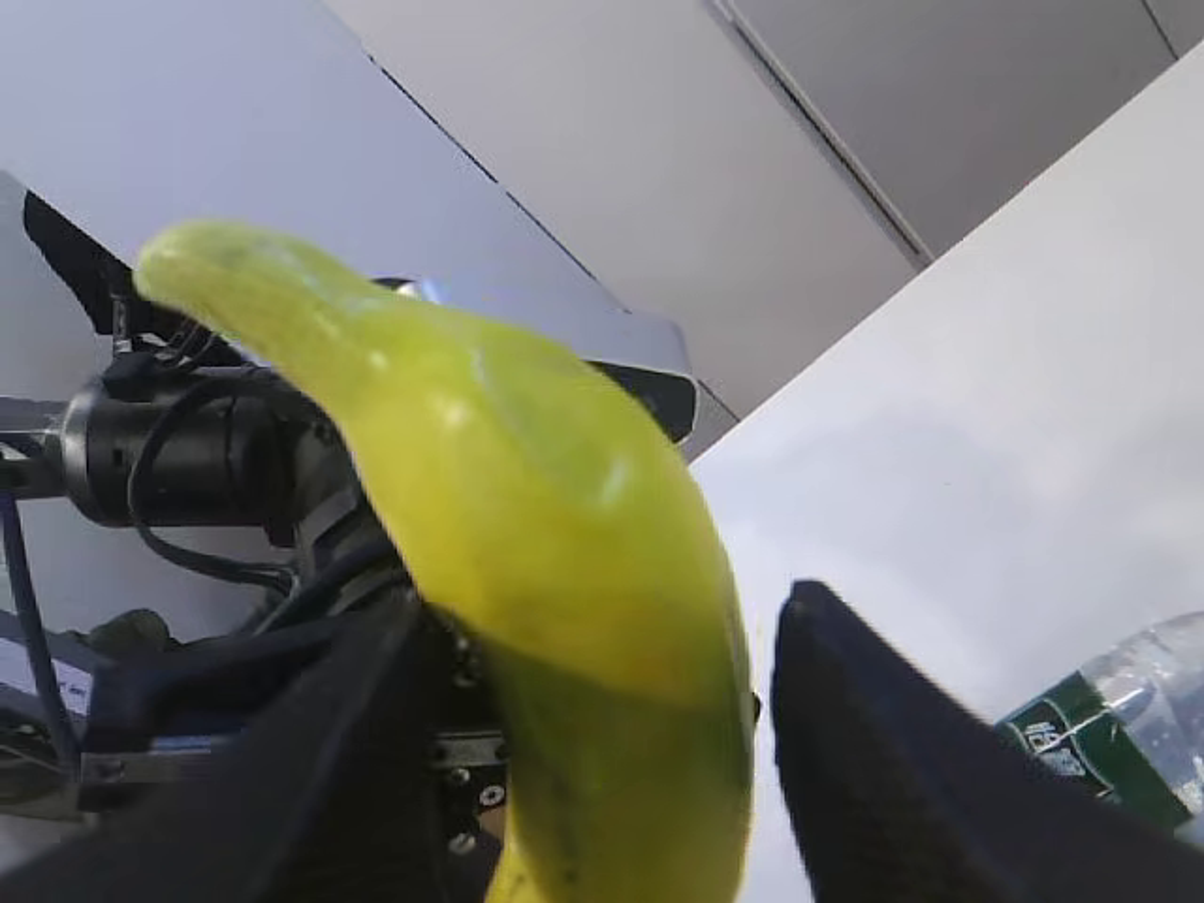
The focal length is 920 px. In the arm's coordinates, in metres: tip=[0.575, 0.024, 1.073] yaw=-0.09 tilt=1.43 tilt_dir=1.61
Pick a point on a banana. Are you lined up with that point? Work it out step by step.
Banana: pixel (548, 563)
Spot straight below the gripper: (596, 609)
Error right in the image ≈ 0.007 m, ignoring height (the point only appears left of the landing spot because of the viewpoint)
Error up in the image ≈ -0.009 m, ignoring height (the point only appears above the landing spot because of the viewpoint)
Image right, in the arm's axes = (cos(yaw), sin(yaw)) = (cos(-0.09), sin(-0.09)) = (0.996, -0.090)
Image up, in the arm's axes = (-sin(yaw), cos(yaw)) = (0.090, 0.996)
Move = error right * image right + error up * image up = 0.007 * (0.996, -0.090) + (-0.009) * (0.090, 0.996) = (0.006, -0.010) m
Target = tip + move = (0.575, 0.024) + (0.006, -0.010) = (0.581, 0.014) m
Length of the move = sqrt(0.006^2 + (-0.010)^2) = 0.012 m
Lined up (within 0.02 m)? 0.012 < 0.02, so yes
